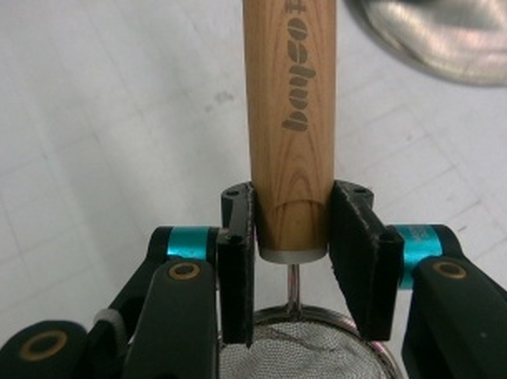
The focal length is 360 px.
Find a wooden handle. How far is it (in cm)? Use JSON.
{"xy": [288, 25], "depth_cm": 8.2}
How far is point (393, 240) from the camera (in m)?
0.07
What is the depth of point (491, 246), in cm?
15.7
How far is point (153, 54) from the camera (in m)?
0.19
